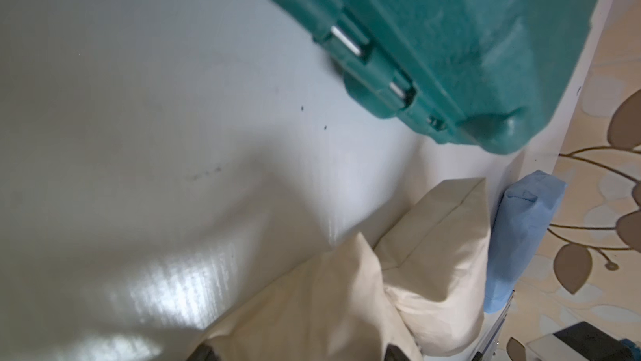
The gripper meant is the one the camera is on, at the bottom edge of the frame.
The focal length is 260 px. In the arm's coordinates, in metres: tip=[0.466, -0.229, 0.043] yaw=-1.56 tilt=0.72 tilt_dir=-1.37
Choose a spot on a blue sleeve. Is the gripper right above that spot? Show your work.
Blue sleeve: at (515, 236)
Going straight down, the gripper lands at: (299, 358)
Error right in the image ~ 0.308 m
Error up in the image ~ -0.045 m (as if seen from straight overhead; perspective puts the point's pixel above the landing spot)
Image right, in the arm's axes = (cos(yaw), sin(yaw)) = (cos(-1.56), sin(-1.56)) = (0.011, -1.000)
Image up, in the arm's axes = (-sin(yaw), cos(yaw)) = (1.000, 0.011)
Move = error right * image right + error up * image up = 0.308 * (0.011, -1.000) + (-0.045) * (1.000, 0.011) = (-0.042, -0.308) m
Target = tip + move = (0.466, -0.229) + (-0.042, -0.308) = (0.424, -0.537) m
Length of the move = sqrt((-0.042)**2 + (-0.308)**2) = 0.311 m
Lined up (within 0.02 m)? 0.311 >= 0.02, so no
